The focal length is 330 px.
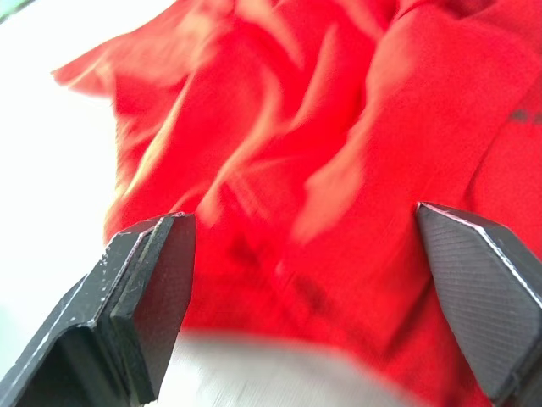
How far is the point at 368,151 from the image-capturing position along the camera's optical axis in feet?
0.348

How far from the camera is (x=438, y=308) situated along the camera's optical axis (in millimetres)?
93

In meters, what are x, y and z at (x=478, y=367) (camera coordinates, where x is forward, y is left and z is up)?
(0.073, -0.046, -0.037)

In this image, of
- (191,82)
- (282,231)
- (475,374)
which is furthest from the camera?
(191,82)

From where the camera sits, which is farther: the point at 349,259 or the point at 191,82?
the point at 191,82

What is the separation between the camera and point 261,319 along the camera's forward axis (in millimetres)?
101

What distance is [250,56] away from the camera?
0.169 metres

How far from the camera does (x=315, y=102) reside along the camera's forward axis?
134 mm

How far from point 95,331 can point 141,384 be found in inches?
0.68

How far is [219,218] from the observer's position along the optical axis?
0.354 ft

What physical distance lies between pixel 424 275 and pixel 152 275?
0.076 m

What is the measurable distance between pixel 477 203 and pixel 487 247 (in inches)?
1.72

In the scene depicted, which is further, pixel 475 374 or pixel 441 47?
pixel 441 47

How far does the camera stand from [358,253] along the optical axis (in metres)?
0.095

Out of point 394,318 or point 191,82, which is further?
point 191,82

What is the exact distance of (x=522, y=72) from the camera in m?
0.125

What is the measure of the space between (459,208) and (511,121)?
0.139 ft

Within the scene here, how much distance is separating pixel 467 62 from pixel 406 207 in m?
0.068

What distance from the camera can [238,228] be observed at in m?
0.107

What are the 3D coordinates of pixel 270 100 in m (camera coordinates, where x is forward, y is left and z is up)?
(0.148, 0.000, 0.046)

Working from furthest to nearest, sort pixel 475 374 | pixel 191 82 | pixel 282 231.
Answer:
1. pixel 191 82
2. pixel 282 231
3. pixel 475 374

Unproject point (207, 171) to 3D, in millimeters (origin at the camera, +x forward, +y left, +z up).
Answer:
(132, 26, 12)
